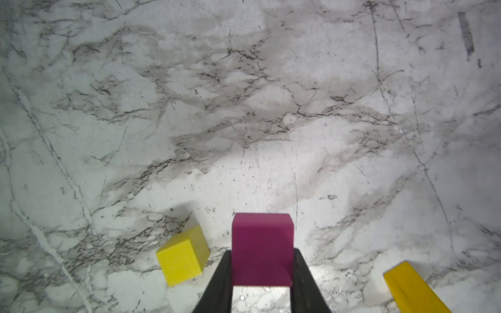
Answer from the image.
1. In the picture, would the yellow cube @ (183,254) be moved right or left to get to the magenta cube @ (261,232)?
Right
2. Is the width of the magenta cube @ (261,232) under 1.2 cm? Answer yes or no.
No
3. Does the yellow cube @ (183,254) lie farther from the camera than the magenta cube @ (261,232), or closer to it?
Farther
